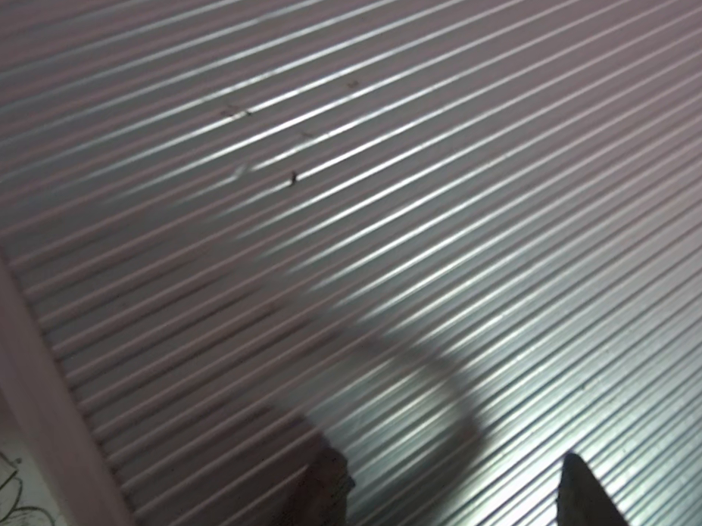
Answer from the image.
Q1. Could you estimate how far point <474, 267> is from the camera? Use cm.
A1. 10.8 cm

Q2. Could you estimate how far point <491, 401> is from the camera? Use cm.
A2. 10.9 cm

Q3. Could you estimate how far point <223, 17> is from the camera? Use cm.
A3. 9.9 cm

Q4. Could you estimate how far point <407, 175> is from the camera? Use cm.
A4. 10.5 cm

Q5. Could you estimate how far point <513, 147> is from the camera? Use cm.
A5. 10.9 cm

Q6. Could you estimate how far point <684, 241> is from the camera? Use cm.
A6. 11.8 cm

